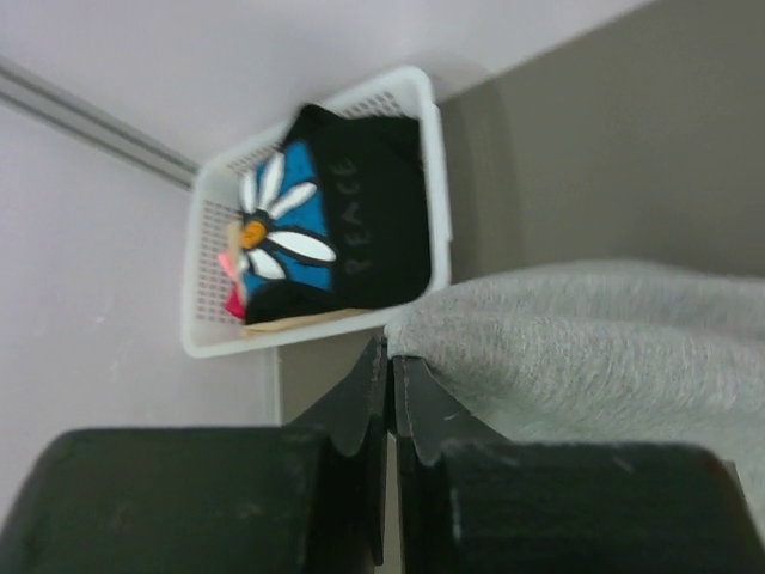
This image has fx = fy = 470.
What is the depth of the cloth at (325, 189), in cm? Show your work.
Physical size ~ 22.8 cm
Opposite edges: (317, 107), (339, 310)
Size in the image = sqrt((339 - 317)**2 + (310 - 107)**2) = 204 px
Depth = focal length * physical size / size in the image = 470 * 22.8 / 204 = 52.5 cm
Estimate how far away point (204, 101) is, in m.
0.53
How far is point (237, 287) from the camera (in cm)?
60.2
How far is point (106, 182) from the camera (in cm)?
53.5
